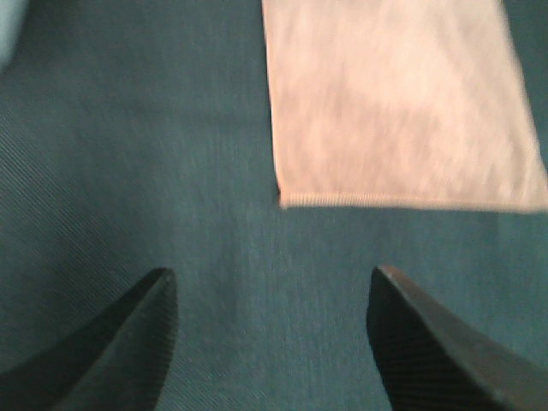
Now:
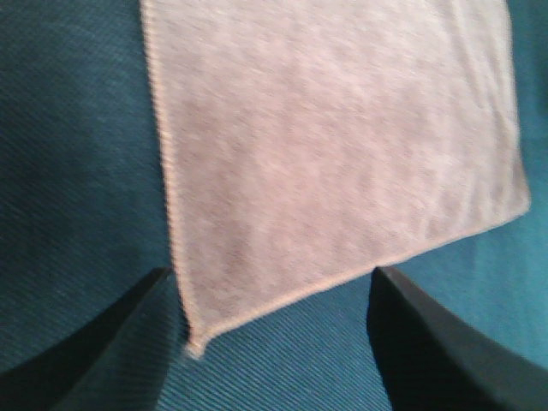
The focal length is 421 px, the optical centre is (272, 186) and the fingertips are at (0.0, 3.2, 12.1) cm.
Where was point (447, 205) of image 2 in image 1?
[464, 181]
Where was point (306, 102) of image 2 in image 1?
[350, 104]
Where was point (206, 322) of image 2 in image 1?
[289, 189]
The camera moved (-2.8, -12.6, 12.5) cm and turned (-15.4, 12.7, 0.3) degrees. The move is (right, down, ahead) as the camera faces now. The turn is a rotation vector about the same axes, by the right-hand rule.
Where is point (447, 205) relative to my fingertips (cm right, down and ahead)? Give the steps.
Same point in image 1: (464, 181)
Lens distortion: small
Corrected for the turn = (464, 181) rotated by (15.4, -12.7, -0.3) degrees = (364, 68)
Parallax in y = 68 - 205 = -137 px
Pixels from centre = 68 - 186 = -118 px
Depth = (focal length * move down - pixels from centre * move ahead) / parallax = (421 * (-12.6) - (-118) * 12.5) / (-137) = (-5304.6 - (-1475)) / (-137) = -3829.6 / (-137) = 28.0 cm
Right of the camera = (x - centre x) * depth / focal length = (447 - 272) * 28.0 / 421 = 11.6 cm
Down from the camera = (y - centre y) * depth / focal length = (205 - 186) * 28.0 / 421 = 1.3 cm
From the fingertips = (right, down, depth) - fingertips = (11.6, 1.3, 28.0) - (0.0, 3.2, 12.1) = (11.6, -1.9, 15.9) cm
Would the fingertips close on that exact spot? no
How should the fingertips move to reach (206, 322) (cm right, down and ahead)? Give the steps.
Same point in image 1: (289, 189)
Lens distortion: small
Corrected for the turn = (289, 189) rotated by (15.4, -12.7, -0.3) degrees = (193, 72)
Parallax in y = 72 - 322 = -250 px
Pixels from centre = 72 - 186 = -114 px
Depth = (focal length * move down - pixels from centre * move ahead) / parallax = (421 * (-12.6) - (-114) * 12.5) / (-250) = (-5304.6 - (-1425)) / (-250) = -3879.6 / (-250) = 15.5 cm
Right of the camera = (x - centre x) * depth / focal length = (206 - 272) * 15.5 / 421 = -2.4 cm
Down from the camera = (y - centre y) * depth / focal length = (322 - 186) * 15.5 / 421 = 5.0 cm
From the fingertips = (right, down, depth) - fingertips = (-2.4, 5.0, 15.5) - (0.0, 3.2, 12.1) = (-2.4, 1.8, 3.4) cm
Would the fingertips close on that exact spot? no
